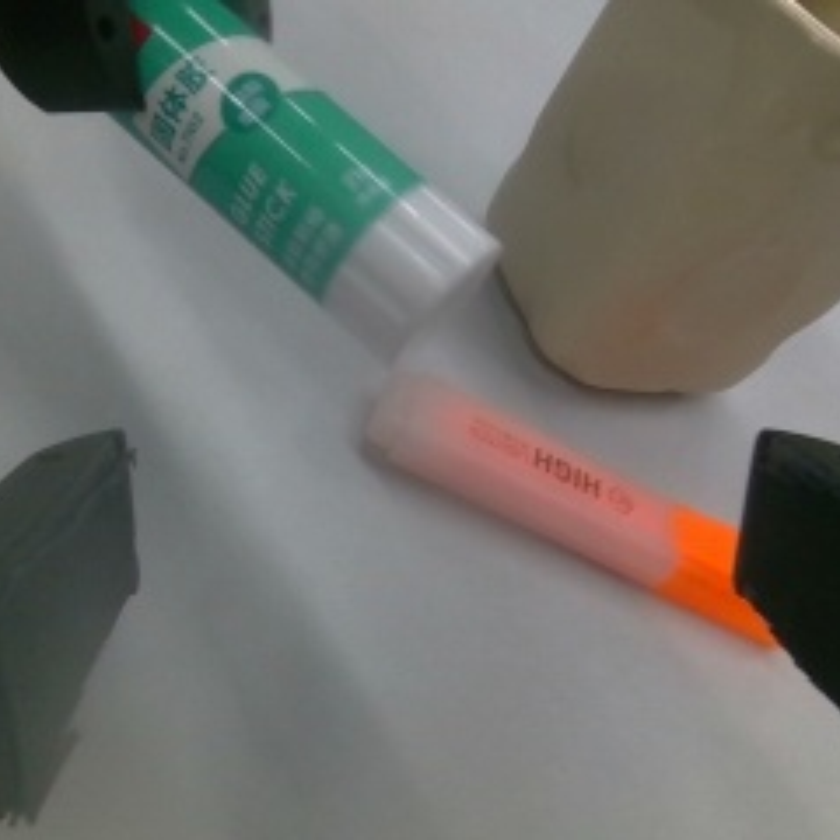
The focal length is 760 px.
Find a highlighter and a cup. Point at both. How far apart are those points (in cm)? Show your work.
Highlighter: at (572, 488), depth ~ 18.3 cm
Cup: at (729, 194), depth ~ 16.9 cm
Difference in the image plane ~ 7.4 cm
Depth difference = 18.3 - 16.9 = 1.4 cm
Total distance = sqrt(difference in the image plane**2 + depth difference**2) = sqrt(7.4**2 + 1.4**2) = 7.5 cm
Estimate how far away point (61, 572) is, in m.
0.075
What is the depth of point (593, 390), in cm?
23.2
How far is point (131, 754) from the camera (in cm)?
12.8
